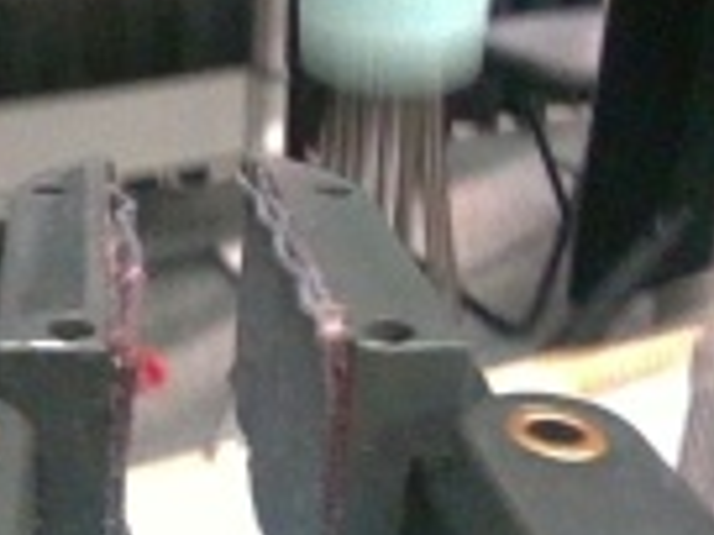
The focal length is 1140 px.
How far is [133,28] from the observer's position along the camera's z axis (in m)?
1.970

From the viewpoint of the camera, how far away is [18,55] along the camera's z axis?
1871 millimetres

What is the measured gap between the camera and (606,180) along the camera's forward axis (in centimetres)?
172.4

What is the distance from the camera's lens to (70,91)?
1953mm

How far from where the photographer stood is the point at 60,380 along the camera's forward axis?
0.251ft

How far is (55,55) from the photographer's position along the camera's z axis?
190.9 centimetres

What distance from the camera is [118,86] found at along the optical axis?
78.77 inches

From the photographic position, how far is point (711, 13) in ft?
5.219
